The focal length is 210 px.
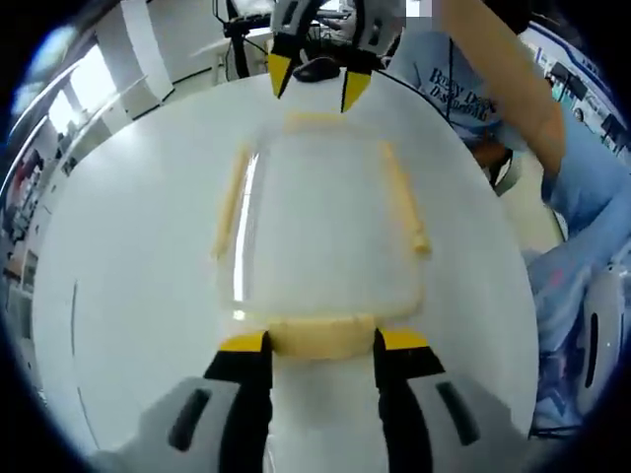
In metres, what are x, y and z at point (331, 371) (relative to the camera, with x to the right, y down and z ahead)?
(0.007, 0.085, 0.110)

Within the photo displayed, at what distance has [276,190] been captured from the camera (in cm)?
17.5

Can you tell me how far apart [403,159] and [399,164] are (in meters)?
0.010

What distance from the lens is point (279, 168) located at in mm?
188

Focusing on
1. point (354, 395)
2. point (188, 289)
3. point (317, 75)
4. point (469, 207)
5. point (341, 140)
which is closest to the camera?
point (354, 395)

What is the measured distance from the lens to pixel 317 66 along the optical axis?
0.288 m

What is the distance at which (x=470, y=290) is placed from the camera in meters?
0.127

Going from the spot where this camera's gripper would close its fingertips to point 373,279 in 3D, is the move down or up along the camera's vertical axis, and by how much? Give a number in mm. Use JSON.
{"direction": "up", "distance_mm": 21}

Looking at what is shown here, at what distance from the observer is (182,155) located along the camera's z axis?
8.47 inches

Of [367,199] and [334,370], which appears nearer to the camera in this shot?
[334,370]

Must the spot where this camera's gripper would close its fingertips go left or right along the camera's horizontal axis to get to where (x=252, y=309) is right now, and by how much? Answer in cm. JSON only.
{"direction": "left", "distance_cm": 4.3}

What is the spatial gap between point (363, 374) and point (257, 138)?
24.7 centimetres

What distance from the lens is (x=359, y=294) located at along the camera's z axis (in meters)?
0.133

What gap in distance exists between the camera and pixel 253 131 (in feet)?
0.729

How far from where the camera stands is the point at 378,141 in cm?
20.3

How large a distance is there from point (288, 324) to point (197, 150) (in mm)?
236

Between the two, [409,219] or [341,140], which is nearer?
[409,219]

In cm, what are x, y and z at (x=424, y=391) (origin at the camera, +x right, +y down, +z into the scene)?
(3.5, 5.3, 4.9)

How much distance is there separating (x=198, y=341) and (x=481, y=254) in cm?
23.7

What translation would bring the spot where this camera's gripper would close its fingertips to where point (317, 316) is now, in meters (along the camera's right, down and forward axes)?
(0.001, 0.002, 0.002)

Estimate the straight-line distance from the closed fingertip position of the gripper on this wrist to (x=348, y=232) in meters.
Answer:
0.065

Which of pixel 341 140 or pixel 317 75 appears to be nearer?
pixel 341 140

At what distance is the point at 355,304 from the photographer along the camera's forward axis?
130 millimetres

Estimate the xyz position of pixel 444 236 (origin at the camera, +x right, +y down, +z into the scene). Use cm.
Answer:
(10.2, 0.0, 15.0)

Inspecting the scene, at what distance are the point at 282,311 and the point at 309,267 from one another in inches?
1.41

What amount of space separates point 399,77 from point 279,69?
329 mm

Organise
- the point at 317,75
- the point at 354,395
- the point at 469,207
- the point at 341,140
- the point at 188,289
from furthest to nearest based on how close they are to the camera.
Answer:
the point at 317,75 > the point at 341,140 > the point at 469,207 > the point at 188,289 > the point at 354,395
